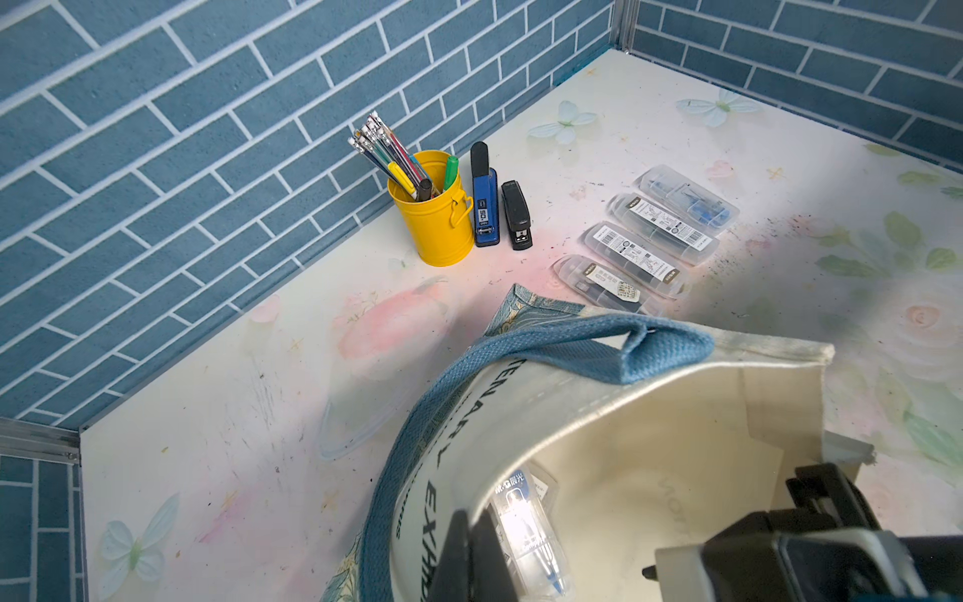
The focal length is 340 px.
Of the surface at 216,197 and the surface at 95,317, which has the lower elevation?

The surface at 95,317.

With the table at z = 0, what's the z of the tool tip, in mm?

About 289 mm.

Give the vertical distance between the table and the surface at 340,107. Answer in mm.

About 157 mm.

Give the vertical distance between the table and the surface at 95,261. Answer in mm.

About 155 mm.

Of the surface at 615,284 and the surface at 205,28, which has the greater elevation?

The surface at 205,28.

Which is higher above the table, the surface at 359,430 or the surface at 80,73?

The surface at 80,73.

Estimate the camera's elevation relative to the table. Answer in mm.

About 395 mm.

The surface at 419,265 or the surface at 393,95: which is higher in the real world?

The surface at 393,95.

